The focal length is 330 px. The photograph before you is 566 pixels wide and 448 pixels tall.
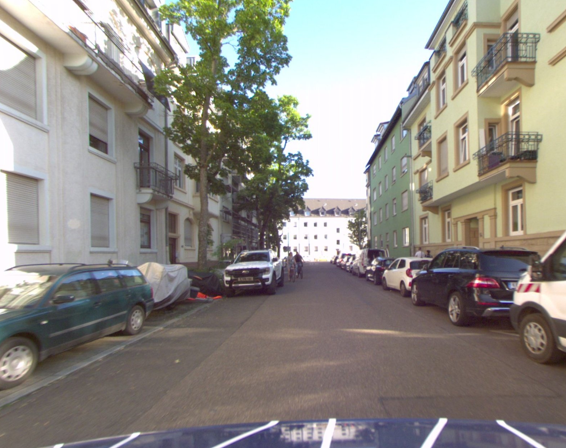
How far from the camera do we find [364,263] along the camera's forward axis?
68.4 feet

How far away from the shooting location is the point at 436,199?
16.4 m

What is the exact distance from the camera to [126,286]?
7220mm

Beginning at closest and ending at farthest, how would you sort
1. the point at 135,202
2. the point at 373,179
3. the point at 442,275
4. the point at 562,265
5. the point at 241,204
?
1. the point at 562,265
2. the point at 442,275
3. the point at 135,202
4. the point at 241,204
5. the point at 373,179

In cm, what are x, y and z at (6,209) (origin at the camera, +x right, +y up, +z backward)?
(-677, 30, -949)

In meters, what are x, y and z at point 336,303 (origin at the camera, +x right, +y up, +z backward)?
(1.89, -2.72, -10.87)

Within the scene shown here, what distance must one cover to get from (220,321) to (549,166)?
11.0 meters

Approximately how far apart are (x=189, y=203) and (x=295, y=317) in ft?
45.8

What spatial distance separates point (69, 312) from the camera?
215 inches

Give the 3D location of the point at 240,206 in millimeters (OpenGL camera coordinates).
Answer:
(-3610, 1539, -31458)

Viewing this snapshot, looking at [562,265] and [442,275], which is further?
[442,275]

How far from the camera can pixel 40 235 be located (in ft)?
33.6

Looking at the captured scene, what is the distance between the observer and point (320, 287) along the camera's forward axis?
1595 cm

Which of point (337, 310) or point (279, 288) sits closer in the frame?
point (337, 310)

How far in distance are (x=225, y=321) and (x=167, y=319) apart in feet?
5.76

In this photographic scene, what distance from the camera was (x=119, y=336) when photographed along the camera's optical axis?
6717 mm

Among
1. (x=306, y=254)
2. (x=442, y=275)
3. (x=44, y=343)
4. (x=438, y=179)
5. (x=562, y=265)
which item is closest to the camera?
(x=562, y=265)

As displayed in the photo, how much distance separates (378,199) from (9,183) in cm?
3348

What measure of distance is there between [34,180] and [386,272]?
1190 centimetres

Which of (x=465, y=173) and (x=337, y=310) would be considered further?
(x=465, y=173)

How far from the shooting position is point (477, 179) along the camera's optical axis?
477 inches

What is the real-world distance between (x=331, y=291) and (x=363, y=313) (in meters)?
5.62

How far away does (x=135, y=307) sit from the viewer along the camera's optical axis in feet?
23.4
